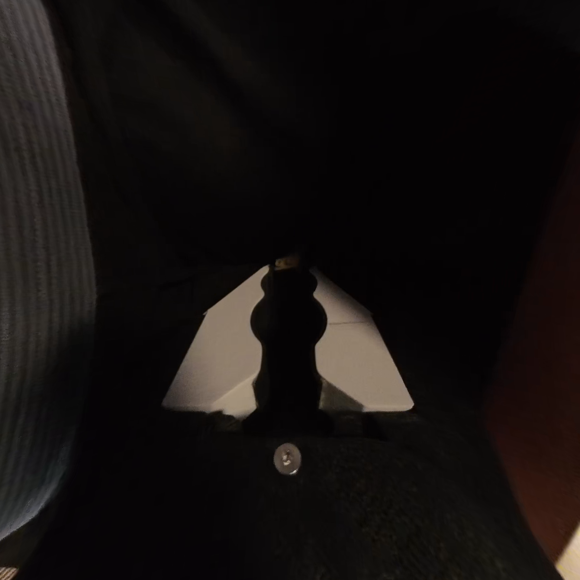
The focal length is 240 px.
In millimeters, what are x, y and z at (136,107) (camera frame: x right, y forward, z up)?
(-61, 97, 73)

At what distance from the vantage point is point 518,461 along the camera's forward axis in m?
0.061

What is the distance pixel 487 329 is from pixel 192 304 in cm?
12.0

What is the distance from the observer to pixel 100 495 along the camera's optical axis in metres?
0.048

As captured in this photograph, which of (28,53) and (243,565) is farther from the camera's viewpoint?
(28,53)

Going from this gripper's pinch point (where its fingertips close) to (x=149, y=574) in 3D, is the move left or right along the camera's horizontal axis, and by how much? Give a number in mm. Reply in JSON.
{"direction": "left", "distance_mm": 21}

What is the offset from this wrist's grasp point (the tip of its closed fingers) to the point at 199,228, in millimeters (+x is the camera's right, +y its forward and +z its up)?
(-44, -34, 17)

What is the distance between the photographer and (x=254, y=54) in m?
0.087

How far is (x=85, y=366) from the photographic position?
10.9 centimetres

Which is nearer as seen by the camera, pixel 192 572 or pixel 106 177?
pixel 192 572

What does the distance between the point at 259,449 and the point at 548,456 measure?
64 millimetres

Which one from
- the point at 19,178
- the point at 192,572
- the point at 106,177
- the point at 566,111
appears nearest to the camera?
the point at 192,572

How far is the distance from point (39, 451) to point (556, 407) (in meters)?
0.178

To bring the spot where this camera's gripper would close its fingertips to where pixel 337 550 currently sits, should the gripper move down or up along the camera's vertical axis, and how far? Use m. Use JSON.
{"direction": "down", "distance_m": 0.055}

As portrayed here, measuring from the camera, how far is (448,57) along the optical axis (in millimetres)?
72

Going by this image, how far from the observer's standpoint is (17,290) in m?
0.083

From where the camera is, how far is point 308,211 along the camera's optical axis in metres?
0.114

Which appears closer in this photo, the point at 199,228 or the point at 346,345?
the point at 346,345

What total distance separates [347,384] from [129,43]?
0.465 ft

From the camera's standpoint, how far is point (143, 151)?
103 mm

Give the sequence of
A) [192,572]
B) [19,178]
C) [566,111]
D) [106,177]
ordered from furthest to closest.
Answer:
[106,177] → [19,178] → [566,111] → [192,572]

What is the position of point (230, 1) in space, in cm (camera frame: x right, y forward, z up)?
(-2.0, 8.2, 9.7)

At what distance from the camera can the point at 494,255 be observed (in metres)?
0.071

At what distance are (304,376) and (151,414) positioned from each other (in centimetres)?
9.4

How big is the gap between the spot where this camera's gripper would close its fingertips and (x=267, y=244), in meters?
0.031

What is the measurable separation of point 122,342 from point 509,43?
0.556 feet

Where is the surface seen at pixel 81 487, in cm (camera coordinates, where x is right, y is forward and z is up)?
(-4.3, 5.0, -4.0)
